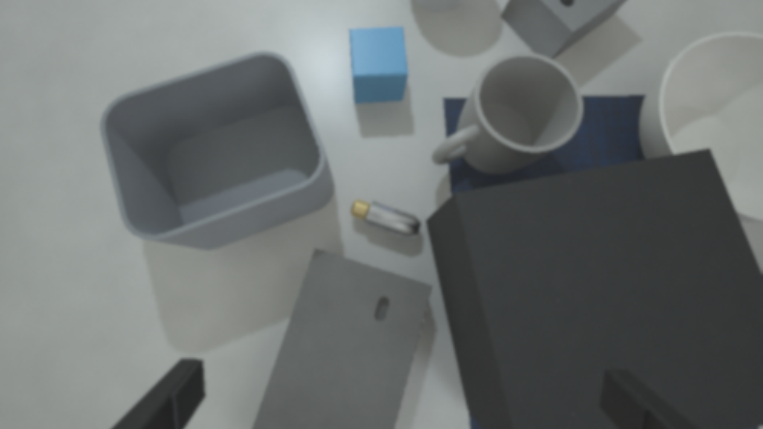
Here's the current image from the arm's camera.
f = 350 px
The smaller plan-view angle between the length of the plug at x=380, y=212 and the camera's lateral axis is 19 degrees.
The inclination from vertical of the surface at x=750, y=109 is 43 degrees.
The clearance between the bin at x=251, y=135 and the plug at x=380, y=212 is 1.9 cm.
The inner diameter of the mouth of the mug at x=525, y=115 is 6.8 cm.
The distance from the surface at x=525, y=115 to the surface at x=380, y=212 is 15.3 cm.
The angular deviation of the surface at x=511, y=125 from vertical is 90 degrees.
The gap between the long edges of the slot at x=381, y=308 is 0.8 cm.
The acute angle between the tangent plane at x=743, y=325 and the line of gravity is 90 degrees.
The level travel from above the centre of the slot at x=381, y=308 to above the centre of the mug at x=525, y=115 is 17.1 cm.
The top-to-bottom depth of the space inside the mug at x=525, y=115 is 6.0 cm.
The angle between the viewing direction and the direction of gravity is 11 degrees.
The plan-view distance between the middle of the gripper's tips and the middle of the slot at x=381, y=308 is 0.8 cm.
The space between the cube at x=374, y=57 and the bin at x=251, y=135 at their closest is 4.0 cm.
